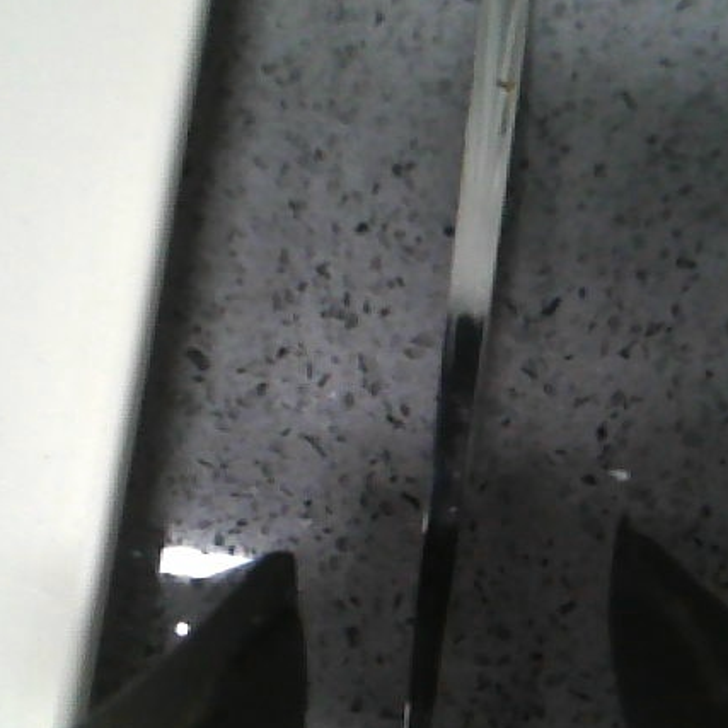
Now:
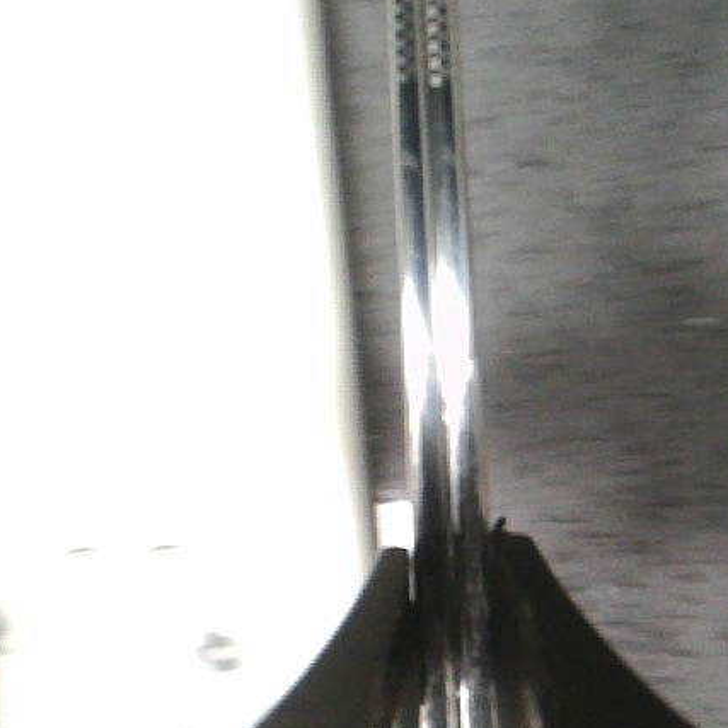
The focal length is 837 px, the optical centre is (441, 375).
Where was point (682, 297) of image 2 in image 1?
[604, 439]
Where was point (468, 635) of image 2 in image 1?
moved
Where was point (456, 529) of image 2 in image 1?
moved
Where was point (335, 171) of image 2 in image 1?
[179, 181]
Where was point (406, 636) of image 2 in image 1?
on the gripper
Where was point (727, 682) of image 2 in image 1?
out of view
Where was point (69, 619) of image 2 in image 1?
out of view
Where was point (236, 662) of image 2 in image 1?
out of view
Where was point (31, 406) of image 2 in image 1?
out of view
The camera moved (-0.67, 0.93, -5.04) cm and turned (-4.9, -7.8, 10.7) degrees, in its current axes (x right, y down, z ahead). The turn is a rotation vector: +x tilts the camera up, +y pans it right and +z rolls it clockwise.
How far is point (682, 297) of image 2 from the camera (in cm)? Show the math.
Match in image 1: (604, 439)
Lens distortion: small
Corrected for the turn = (604, 439) rotated by (4.9, 7.8, -10.7) degrees = (728, 325)
Disparity in x = 728 - 682 = 46 px
Pixels from centre = 728 - 441 = 287 px
Depth = (focal length * move right - pixels from centre * move ahead) / disparity = (837 * (-0.67) - 287 * (-5.04)) / 46 = (-560.79 - (-1446.48)) / 46 = 885.69 / 46 = 19.3 cm
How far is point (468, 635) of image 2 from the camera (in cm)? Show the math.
Match in image 1: it moved, so can't triangulate
Estimated depth ~ 10.0 cm
